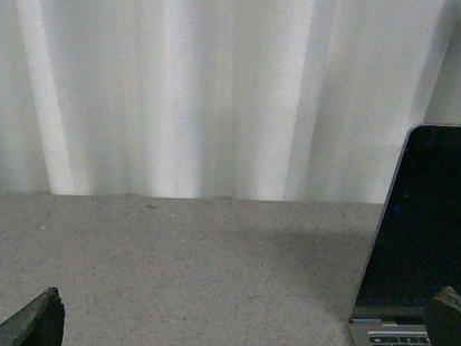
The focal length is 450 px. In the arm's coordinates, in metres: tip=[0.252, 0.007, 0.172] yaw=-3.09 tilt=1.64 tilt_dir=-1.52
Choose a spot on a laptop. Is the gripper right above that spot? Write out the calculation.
Laptop: pixel (455, 227)
Where the gripper would land: below the picture
Offset right in the picture ≈ 0.201 m
Offset up in the picture ≈ 0.239 m
Picture right, in the arm's axes = (cos(yaw), sin(yaw)) = (cos(-3.09), sin(-3.09)) = (-0.999, -0.052)
Picture up, in the arm's axes = (-sin(yaw), cos(yaw)) = (0.052, -0.999)
Move = offset right * picture right + offset up * picture up = 0.201 * (-0.999, -0.052) + 0.239 * (0.052, -0.999) = (-0.188, -0.249) m
New position = tip + move = (0.252, 0.007) + (-0.188, -0.249) = (0.064, -0.242) m
Distance to move = sqrt((-0.188)^2 + (-0.249)^2) = 0.312 m
Lined up (within 0.02 m)? 0.312 >= 0.02, so no
